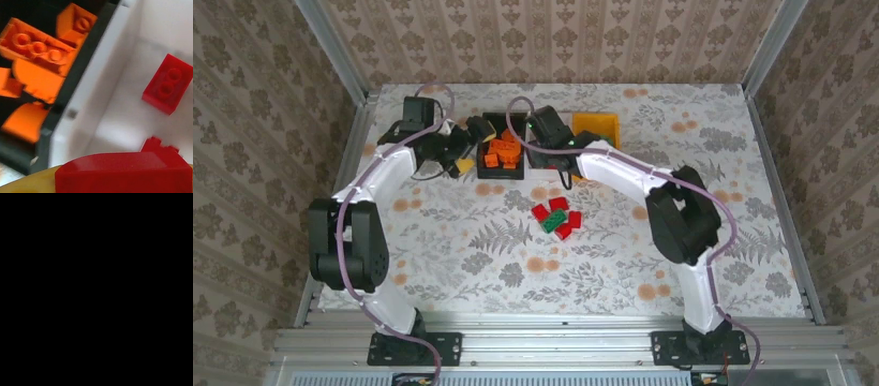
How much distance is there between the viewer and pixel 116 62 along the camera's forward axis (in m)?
0.165

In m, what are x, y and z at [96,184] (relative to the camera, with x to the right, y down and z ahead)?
(0.000, 0.028, 0.067)

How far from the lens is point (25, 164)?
6.49 inches

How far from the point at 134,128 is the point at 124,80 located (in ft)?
0.165

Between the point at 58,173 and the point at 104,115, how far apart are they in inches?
5.49

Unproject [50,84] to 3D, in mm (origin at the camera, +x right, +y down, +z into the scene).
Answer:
(-39, -10, 188)

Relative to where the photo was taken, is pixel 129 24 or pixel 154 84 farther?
pixel 154 84

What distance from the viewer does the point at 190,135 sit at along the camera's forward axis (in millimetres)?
193

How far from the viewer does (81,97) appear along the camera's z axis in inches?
5.29

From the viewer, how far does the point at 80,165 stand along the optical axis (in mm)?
74

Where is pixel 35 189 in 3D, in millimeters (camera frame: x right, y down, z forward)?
(-20, 31, 74)

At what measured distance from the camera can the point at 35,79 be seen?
191 mm

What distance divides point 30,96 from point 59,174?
0.163 metres

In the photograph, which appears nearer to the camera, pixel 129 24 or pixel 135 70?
pixel 129 24

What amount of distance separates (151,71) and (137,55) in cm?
2.3

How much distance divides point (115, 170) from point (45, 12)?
0.737 feet

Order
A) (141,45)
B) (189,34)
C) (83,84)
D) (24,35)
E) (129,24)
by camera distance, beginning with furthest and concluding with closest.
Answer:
(141,45) → (24,35) → (189,34) → (129,24) → (83,84)

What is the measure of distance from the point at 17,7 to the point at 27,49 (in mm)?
51

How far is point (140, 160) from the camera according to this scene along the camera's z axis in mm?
76

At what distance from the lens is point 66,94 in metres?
0.137

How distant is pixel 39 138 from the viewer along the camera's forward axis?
0.137 m

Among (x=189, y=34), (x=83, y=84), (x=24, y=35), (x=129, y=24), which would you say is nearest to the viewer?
(x=83, y=84)
